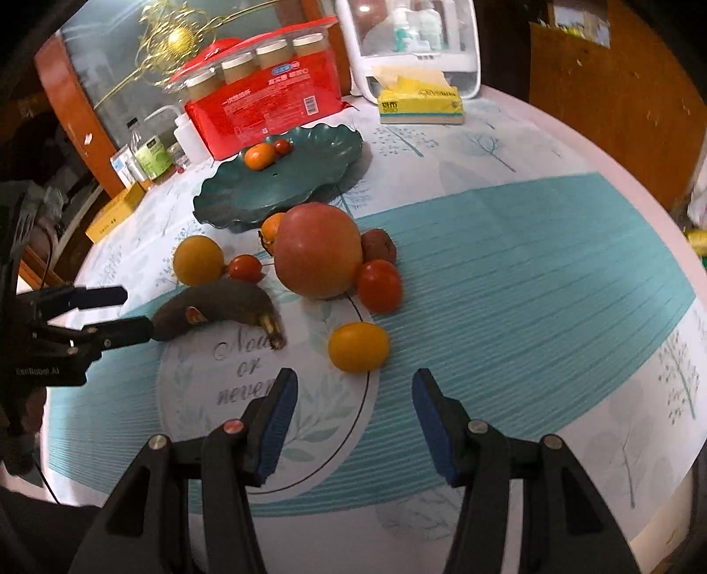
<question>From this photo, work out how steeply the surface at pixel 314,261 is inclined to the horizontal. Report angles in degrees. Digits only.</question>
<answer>47</answer>
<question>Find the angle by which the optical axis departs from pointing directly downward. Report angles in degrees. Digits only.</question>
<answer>36</answer>
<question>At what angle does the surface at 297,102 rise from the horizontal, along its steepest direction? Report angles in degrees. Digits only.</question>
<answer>82</answer>
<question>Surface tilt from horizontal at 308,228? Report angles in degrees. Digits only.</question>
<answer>18</answer>
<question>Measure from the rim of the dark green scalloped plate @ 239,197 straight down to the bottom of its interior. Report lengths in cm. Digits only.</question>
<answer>2</answer>
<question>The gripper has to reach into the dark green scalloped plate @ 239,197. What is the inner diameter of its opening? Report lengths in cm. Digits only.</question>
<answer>22</answer>
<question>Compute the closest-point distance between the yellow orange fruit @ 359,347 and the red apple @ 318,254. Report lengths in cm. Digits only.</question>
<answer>3</answer>
